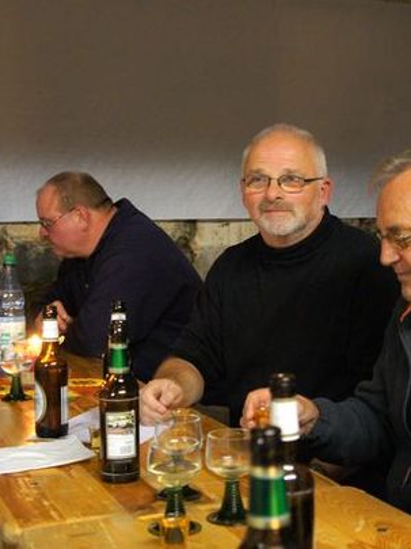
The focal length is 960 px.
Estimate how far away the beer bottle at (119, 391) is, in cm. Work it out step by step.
Edges: (119, 302), (119, 482)
True size ≈ 30.2 cm
Size in the image = 482 − 302 = 180 px
Depth = focal length × true size ÷ size in the image = 960 × 30.2 ÷ 180 = 161.1 cm
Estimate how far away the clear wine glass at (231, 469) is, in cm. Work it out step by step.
Edges: (226, 427), (226, 526)
True size ≈ 14.1 cm
Size in the image = 526 − 427 = 99 px
Depth = focal length × true size ÷ size in the image = 960 × 14.1 ÷ 99 = 136.7 cm
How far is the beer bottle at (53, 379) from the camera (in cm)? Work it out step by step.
Edges: (51, 304), (50, 439)
True size ≈ 27.1 cm
Size in the image = √((51 − 50)² + (439 − 304)²) = 135 px
Depth = focal length × true size ÷ size in the image = 960 × 27.1 ÷ 135 = 192.7 cm
